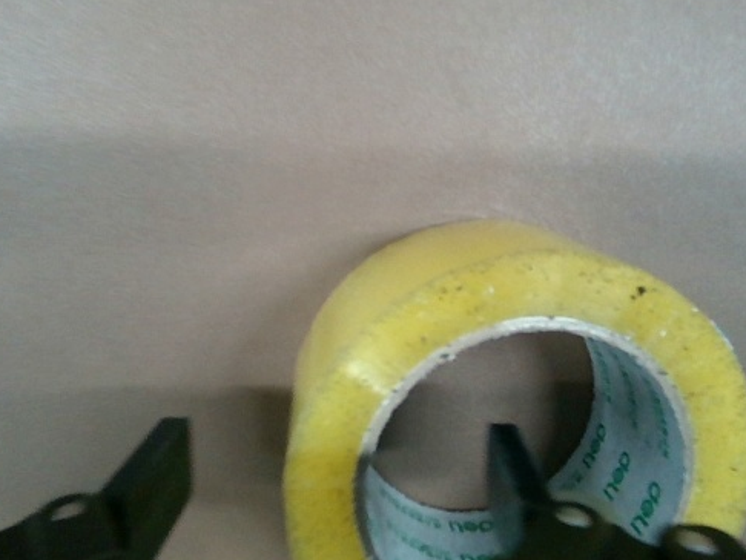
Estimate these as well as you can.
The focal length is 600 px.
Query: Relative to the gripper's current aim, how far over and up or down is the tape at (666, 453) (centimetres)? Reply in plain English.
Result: Correction is 7.7 cm to the right and 1.5 cm up.
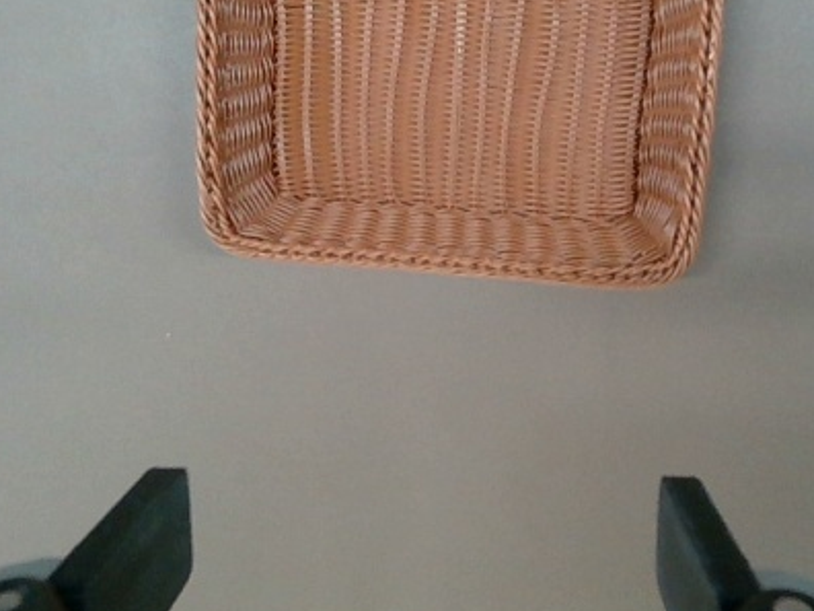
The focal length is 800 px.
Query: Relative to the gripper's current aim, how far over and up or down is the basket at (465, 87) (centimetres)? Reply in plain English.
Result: Correction is 0.3 cm to the right and 12.1 cm up.
